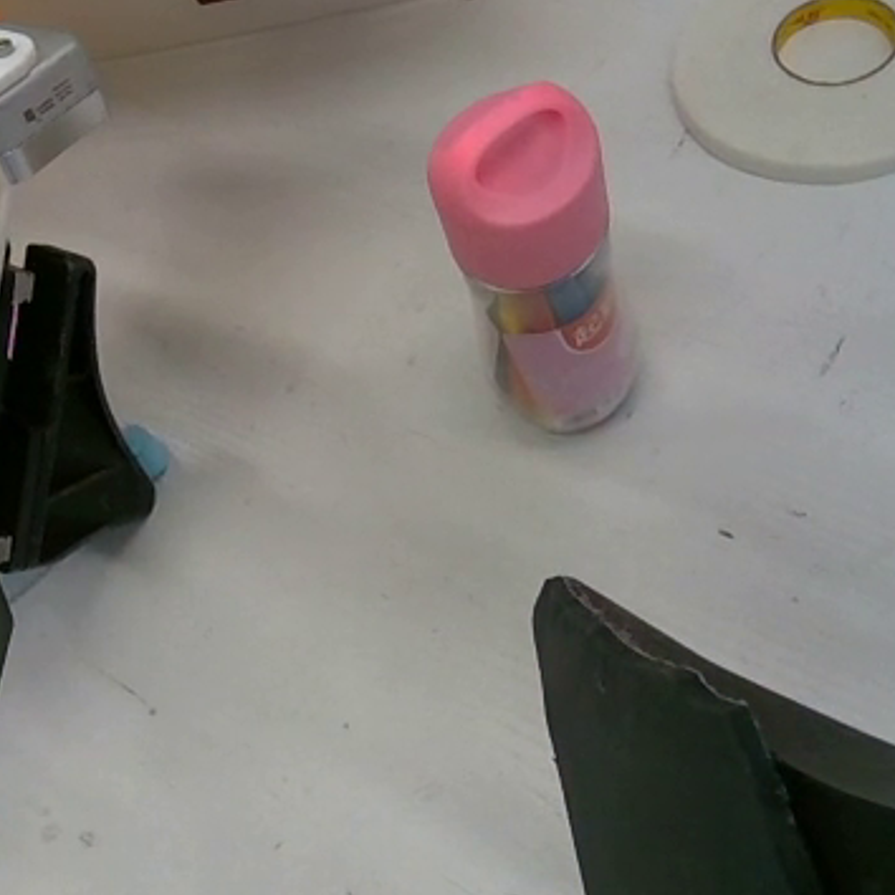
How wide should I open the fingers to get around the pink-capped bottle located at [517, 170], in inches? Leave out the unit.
1.4
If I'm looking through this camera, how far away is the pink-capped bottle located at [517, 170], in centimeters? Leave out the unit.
23.3
